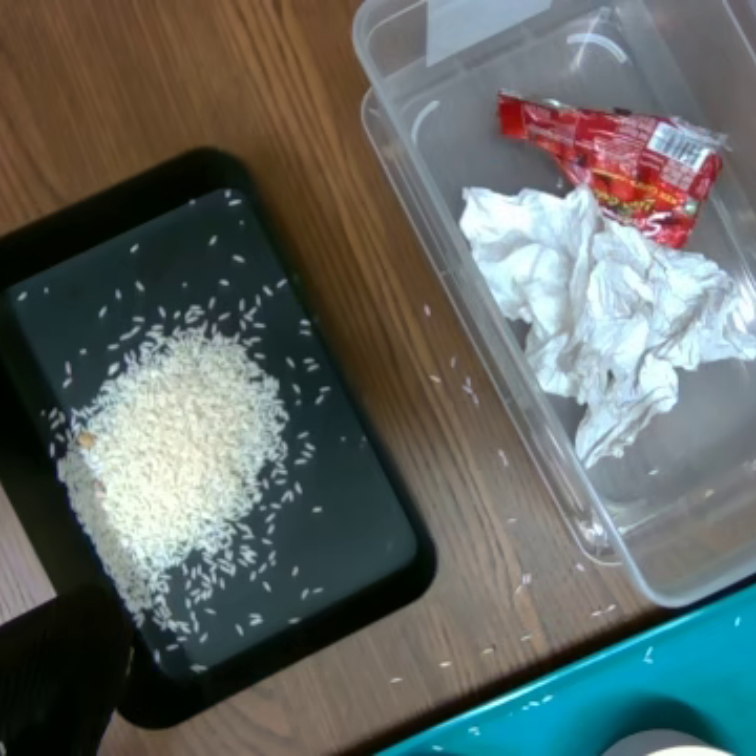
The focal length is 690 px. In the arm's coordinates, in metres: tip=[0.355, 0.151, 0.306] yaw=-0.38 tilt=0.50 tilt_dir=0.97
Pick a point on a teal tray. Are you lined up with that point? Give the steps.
Teal tray: at (685, 679)
Where the gripper would land: (392, 455)
Offset right in the image ≈ 0.180 m
Offset up in the image ≈ -0.137 m
Image right, in the arm's axes = (cos(yaw), sin(yaw)) = (cos(-0.38), sin(-0.38)) = (0.929, -0.371)
Image up, in the arm's axes = (-sin(yaw), cos(yaw)) = (0.371, 0.929)
Move = offset right · image right + offset up · image up = 0.180 · (0.929, -0.371) + (-0.137) · (0.371, 0.929) = (0.116, -0.194) m
New position = tip + move = (0.355, 0.151) + (0.116, -0.194) = (0.471, -0.043) m
Length of the move = √(0.116² + (-0.194)²) = 0.226 m
Lined up (within 0.02 m)? 0.226 ≥ 0.02, so no
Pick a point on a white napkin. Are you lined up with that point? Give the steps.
White napkin: at (628, 303)
Where the gripper would land: (392, 455)
Offset right in the image ≈ 0.130 m
Offset up in the image ≈ 0.087 m
Image right, in the arm's axes = (cos(yaw), sin(yaw)) = (cos(-0.38), sin(-0.38)) = (0.929, -0.371)
Image up, in the arm's axes = (-sin(yaw), cos(yaw)) = (0.371, 0.929)
Move = offset right · image right + offset up · image up = 0.130 · (0.929, -0.371) + 0.087 · (0.371, 0.929) = (0.153, 0.033) m
New position = tip + move = (0.355, 0.151) + (0.153, 0.033) = (0.508, 0.184) m
Length of the move = √(0.153² + 0.033²) = 0.157 m
Lined up (within 0.02 m)? 0.157 ≥ 0.02, so no
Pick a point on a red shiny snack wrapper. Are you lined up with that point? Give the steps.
Red shiny snack wrapper: at (647, 160)
Where the gripper would land: (392, 455)
Offset right in the image ≈ 0.142 m
Offset up in the image ≈ 0.170 m
Image right, in the arm's axes = (cos(yaw), sin(yaw)) = (cos(-0.38), sin(-0.38)) = (0.929, -0.371)
Image up, in the arm's axes = (-sin(yaw), cos(yaw)) = (0.371, 0.929)
Move = offset right · image right + offset up · image up = 0.142 · (0.929, -0.371) + 0.170 · (0.371, 0.929) = (0.195, 0.105) m
New position = tip + move = (0.355, 0.151) + (0.195, 0.105) = (0.550, 0.256) m
Length of the move = √(0.195² + 0.105²) = 0.221 m
Lined up (within 0.02 m)? 0.221 ≥ 0.02, so no
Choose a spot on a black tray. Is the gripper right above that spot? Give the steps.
Black tray: at (40, 280)
Where the gripper would land: (392, 455)
Offset right in the image ≈ -0.203 m
Offset up in the image ≈ 0.101 m
Image right, in the arm's axes = (cos(yaw), sin(yaw)) = (cos(-0.38), sin(-0.38)) = (0.929, -0.371)
Image up, in the arm's axes = (-sin(yaw), cos(yaw)) = (0.371, 0.929)
Move = offset right · image right + offset up · image up = -0.203 · (0.929, -0.371) + 0.101 · (0.371, 0.929) = (-0.151, 0.169) m
New position = tip + move = (0.355, 0.151) + (-0.151, 0.169) = (0.204, 0.320) m
Length of the move = √((-0.151)² + 0.169²) = 0.227 m
Lined up (within 0.02 m)? 0.227 ≥ 0.02, so no
